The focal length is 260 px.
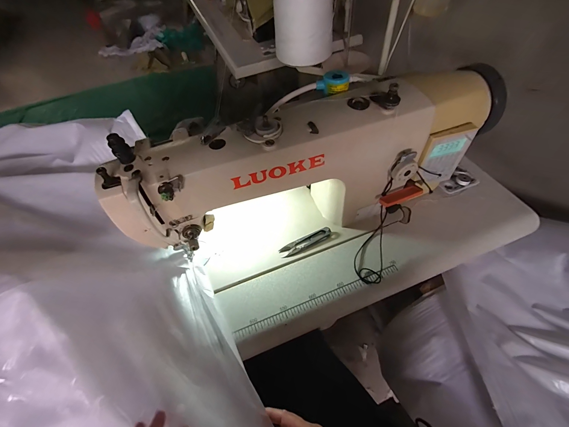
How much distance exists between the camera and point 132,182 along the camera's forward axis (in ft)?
0.95

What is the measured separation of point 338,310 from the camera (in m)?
0.44

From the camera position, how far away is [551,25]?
22.77 inches

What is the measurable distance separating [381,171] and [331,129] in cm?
13.3

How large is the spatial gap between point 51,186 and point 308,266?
532 millimetres

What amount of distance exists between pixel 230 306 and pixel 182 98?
2503 millimetres

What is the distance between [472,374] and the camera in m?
0.51

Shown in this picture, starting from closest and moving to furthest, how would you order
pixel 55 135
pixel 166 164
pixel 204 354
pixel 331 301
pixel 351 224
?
pixel 166 164, pixel 204 354, pixel 331 301, pixel 351 224, pixel 55 135

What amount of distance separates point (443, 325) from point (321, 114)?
52.9cm

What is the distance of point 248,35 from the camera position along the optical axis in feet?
3.70

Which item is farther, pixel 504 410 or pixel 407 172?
pixel 504 410

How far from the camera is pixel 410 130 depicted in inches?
14.91

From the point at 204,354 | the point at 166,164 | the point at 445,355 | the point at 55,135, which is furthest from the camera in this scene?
the point at 55,135

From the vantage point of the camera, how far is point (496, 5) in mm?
632

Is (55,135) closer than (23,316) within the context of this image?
No

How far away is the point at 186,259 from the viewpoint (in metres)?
0.48

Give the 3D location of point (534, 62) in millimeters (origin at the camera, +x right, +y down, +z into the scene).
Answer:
(585, -352, 614)

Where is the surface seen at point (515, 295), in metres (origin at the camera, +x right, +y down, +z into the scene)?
(0.525, 0.185, 0.595)

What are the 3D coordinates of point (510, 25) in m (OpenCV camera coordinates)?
(0.535, -0.446, 0.624)

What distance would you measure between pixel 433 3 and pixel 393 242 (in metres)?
0.50

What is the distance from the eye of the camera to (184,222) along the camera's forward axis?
0.36 m

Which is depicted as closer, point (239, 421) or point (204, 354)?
point (239, 421)

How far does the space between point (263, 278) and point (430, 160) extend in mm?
341
